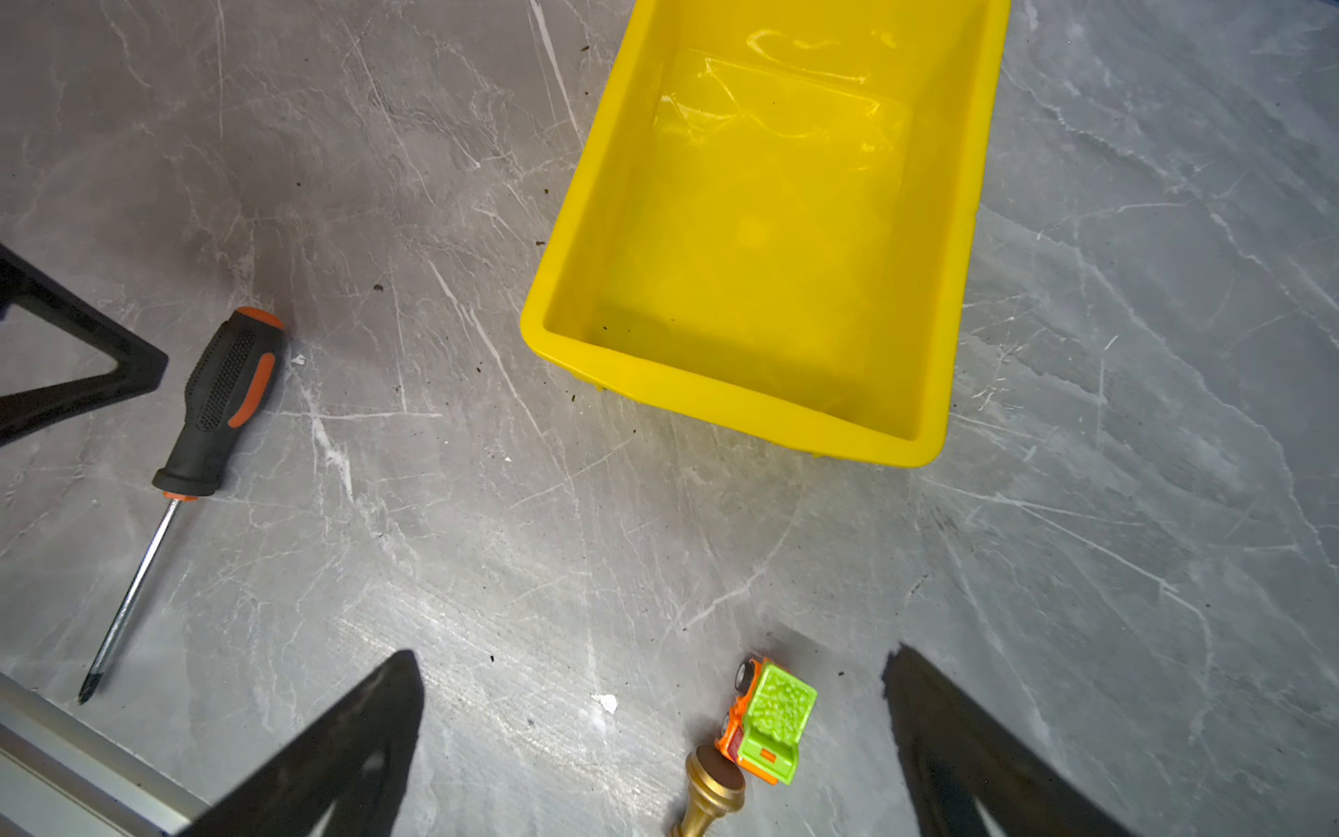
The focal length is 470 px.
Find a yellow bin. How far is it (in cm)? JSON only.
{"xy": [750, 280], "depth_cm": 27.8}
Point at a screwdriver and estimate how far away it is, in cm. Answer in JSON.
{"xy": [230, 385], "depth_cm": 24.4}
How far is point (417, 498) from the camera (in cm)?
25.8
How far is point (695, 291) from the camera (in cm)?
27.7
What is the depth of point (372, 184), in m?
0.296
